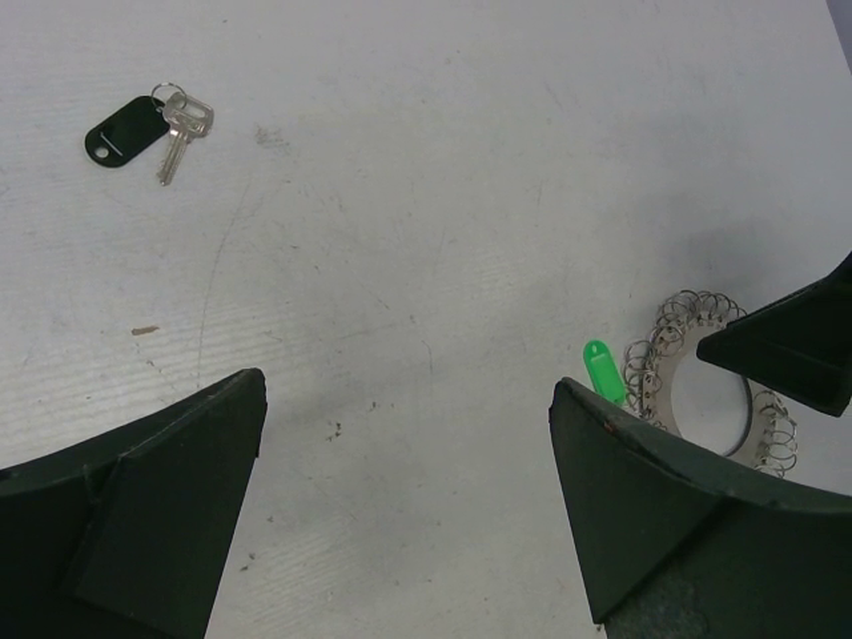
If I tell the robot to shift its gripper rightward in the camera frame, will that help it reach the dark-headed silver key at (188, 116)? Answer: no
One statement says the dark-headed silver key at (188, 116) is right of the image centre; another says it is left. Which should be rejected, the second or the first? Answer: the first
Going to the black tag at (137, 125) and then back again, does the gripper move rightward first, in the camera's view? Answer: no
